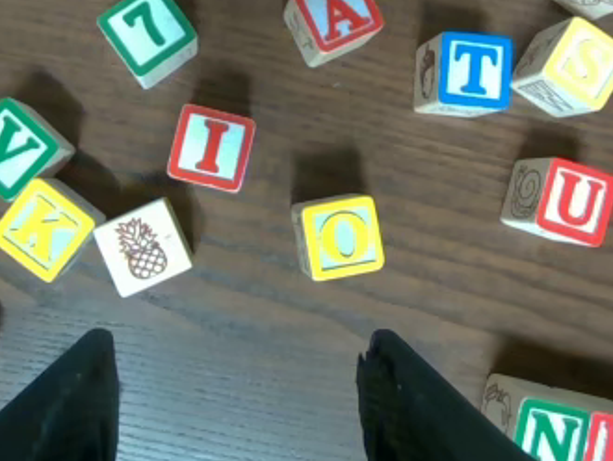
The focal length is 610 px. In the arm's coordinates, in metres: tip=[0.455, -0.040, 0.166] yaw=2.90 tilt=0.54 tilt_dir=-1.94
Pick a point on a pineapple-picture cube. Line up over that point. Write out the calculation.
Pineapple-picture cube: at (142, 240)
Spot straight below the gripper: (202, 260)
Error right in the image ≈ -0.024 m
Error up in the image ≈ 0.011 m
Image right, in the arm's axes = (cos(yaw), sin(yaw)) = (cos(2.90), sin(2.90)) = (-0.971, 0.239)
Image up, in the arm's axes = (-sin(yaw), cos(yaw)) = (-0.239, -0.971)
Move = error right × image right + error up × image up = -0.024 × (-0.971, 0.239) + 0.011 × (-0.239, -0.971) = (0.021, -0.016) m
Goal = tip + move = (0.455, -0.040) + (0.021, -0.016) = (0.476, -0.056) m
Distance to move = √(0.021² + (-0.016)²) = 0.026 m
Lined up already (within 0.02 m)? 0.026 ≥ 0.02, so no
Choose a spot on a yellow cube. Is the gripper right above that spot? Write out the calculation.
Yellow cube: at (47, 225)
Spot straight below the gripper: (202, 260)
Error right in the image ≈ -0.061 m
Error up in the image ≈ 0.016 m
Image right, in the arm's axes = (cos(yaw), sin(yaw)) = (cos(2.90), sin(2.90)) = (-0.971, 0.239)
Image up, in the arm's axes = (-sin(yaw), cos(yaw)) = (-0.239, -0.971)
Move = error right × image right + error up × image up = -0.061 × (-0.971, 0.239) + 0.016 × (-0.239, -0.971) = (0.055, -0.030) m
Goal = tip + move = (0.455, -0.040) + (0.055, -0.030) = (0.510, -0.070) m
Distance to move = √(0.055² + (-0.030)²) = 0.063 m
Lined up (within 0.02 m)? 0.063 ≥ 0.02, so no
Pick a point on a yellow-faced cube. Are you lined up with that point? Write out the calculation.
Yellow-faced cube: at (339, 240)
Spot straight below the gripper: (202, 260)
Error right in the image ≈ 0.053 m
Error up in the image ≈ 0.011 m
Image right, in the arm's axes = (cos(yaw), sin(yaw)) = (cos(2.90), sin(2.90)) = (-0.971, 0.239)
Image up, in the arm's axes = (-sin(yaw), cos(yaw)) = (-0.239, -0.971)
Move = error right × image right + error up × image up = 0.053 × (-0.971, 0.239) + 0.011 × (-0.239, -0.971) = (-0.054, 0.002) m
Goal = tip + move = (0.455, -0.040) + (-0.054, 0.002) = (0.401, -0.038) m
Distance to move = √((-0.054)² + 0.002²) = 0.054 m
Lined up (within 0.02 m)? 0.054 ≥ 0.02, so no
